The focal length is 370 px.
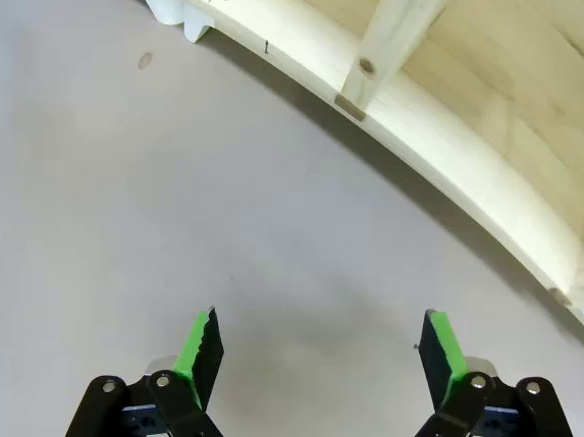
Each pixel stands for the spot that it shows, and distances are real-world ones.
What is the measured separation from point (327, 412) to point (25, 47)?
41.4cm

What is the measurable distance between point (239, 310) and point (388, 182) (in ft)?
0.465

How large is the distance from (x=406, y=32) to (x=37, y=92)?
300 mm

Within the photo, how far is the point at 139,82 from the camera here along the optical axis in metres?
0.265

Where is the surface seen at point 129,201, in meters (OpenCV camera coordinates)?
(-0.117, -0.012, 0.251)

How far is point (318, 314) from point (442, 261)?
10.2 cm

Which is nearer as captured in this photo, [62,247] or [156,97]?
[62,247]

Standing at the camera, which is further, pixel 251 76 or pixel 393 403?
pixel 251 76

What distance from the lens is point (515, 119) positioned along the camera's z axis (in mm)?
208

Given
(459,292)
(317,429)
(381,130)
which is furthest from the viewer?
(459,292)

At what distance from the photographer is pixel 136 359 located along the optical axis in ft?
0.766

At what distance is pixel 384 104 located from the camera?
0.199 metres

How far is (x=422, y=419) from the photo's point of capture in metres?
0.243

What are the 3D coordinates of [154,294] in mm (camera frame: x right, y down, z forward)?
(-96, 53, 242)

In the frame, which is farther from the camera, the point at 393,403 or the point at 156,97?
the point at 156,97

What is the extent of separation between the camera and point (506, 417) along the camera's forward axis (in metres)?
0.078

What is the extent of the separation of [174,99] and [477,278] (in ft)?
0.895

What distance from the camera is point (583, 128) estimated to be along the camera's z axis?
8.41 inches

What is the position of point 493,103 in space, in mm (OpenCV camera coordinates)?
(131, -75, 208)

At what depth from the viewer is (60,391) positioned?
223 millimetres

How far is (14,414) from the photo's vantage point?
0.213 metres

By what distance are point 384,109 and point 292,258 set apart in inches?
4.61

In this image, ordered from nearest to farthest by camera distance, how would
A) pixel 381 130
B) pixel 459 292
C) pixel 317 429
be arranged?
pixel 381 130
pixel 317 429
pixel 459 292
